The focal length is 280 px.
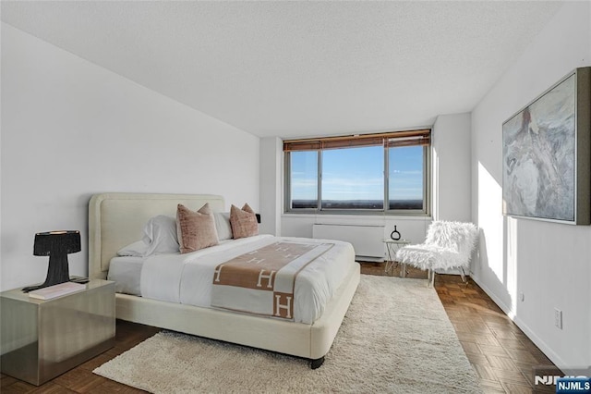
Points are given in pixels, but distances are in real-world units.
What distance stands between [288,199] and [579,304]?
504 centimetres

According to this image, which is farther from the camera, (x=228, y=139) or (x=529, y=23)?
(x=228, y=139)

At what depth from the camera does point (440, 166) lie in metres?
4.52

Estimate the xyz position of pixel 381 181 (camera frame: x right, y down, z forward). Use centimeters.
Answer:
(175, -31, 563)

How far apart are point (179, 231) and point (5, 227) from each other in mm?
1252

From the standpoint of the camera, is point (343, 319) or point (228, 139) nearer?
point (343, 319)

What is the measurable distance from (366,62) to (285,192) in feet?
12.9

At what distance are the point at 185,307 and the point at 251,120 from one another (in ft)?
10.9

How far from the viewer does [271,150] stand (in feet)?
19.7

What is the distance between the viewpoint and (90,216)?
2633 mm

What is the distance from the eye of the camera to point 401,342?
2283mm

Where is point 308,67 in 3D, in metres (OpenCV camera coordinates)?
(0.13, -1.30, 2.79)

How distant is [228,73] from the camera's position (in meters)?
2.96

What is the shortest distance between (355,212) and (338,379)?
4226mm

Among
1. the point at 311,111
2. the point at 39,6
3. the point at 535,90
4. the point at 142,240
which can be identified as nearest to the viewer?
the point at 39,6

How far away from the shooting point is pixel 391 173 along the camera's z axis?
5559 mm

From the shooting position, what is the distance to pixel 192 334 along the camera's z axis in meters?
2.29

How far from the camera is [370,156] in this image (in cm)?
573

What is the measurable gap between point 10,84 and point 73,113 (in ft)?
1.51

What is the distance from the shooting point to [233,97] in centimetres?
366

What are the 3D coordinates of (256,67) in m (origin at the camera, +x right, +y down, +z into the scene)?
(-0.40, -1.31, 2.81)

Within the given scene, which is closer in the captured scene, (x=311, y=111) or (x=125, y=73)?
(x=125, y=73)

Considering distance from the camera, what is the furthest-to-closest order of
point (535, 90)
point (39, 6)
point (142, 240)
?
point (142, 240), point (535, 90), point (39, 6)
